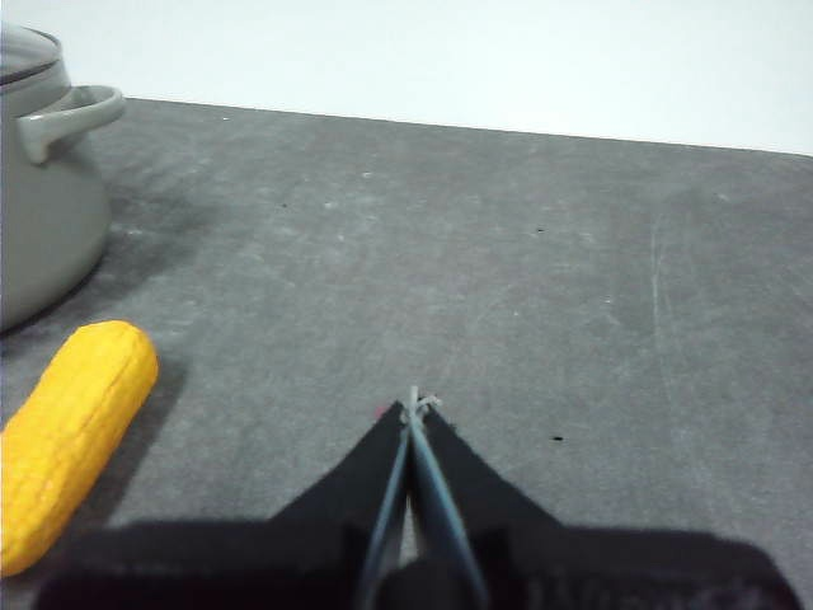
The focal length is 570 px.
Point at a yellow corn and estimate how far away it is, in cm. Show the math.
Pixel: (60, 439)
Edges: (14, 417), (99, 470)
Apparent size = √((99 - 14)² + (470 - 417)²) = 100 px
Physical size ≈ 4.0 cm
Distance from the camera = focal length · physical size / apparent size = 570 · 4.0 / 100 = 22.8 cm
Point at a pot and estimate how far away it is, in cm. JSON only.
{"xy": [55, 221], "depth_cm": 32.1}
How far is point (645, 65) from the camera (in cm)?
66.1
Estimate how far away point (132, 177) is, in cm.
53.2
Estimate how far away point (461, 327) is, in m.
0.361
